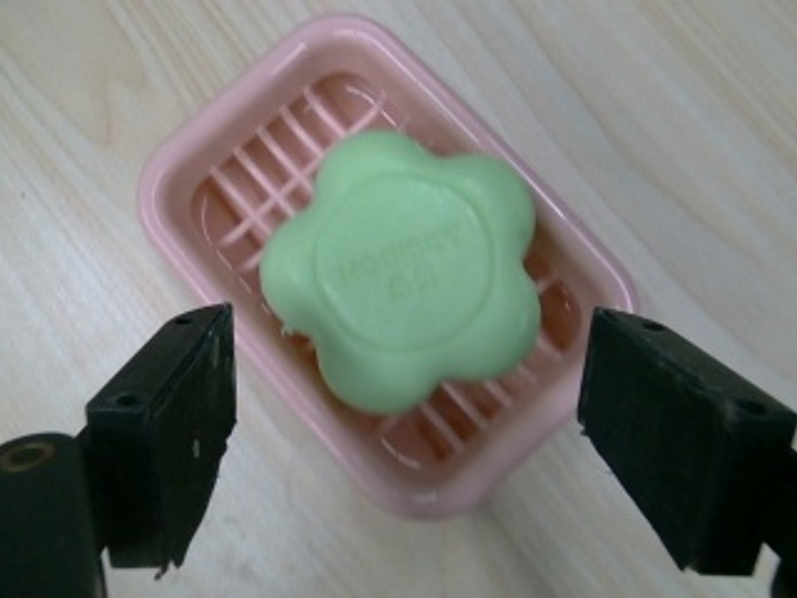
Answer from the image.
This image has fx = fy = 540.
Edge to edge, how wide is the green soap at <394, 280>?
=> 0.057 m
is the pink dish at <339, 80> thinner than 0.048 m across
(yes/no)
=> no
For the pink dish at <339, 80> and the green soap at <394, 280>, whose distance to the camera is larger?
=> the pink dish
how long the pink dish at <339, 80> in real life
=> 0.119 m
